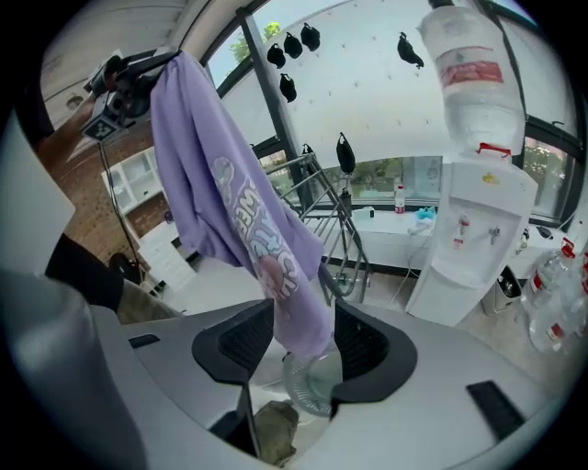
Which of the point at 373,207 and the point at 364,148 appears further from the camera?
the point at 373,207

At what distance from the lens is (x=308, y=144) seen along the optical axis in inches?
40.34

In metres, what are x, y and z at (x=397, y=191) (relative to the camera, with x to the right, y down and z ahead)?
(0.620, -0.278, 0.783)

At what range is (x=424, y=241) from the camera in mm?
654

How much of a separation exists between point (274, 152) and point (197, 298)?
1.78 metres

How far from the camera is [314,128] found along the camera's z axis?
36.07 inches

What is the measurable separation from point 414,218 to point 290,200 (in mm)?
1173

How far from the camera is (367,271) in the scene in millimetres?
926

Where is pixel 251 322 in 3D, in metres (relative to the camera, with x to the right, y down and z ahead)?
(-0.031, 0.055, 0.074)

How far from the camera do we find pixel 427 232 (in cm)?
63.8

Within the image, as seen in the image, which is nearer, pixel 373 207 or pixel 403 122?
pixel 403 122

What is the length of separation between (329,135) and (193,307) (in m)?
2.12

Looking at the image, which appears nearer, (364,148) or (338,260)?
(364,148)

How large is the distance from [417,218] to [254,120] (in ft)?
5.21

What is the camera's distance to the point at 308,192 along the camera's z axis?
1.29 m

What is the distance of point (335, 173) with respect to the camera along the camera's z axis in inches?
43.14

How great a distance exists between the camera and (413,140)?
0.64 m

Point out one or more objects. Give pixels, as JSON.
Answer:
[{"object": "laundry basket", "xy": [312, 380]}, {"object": "purple garment", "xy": [247, 212]}]
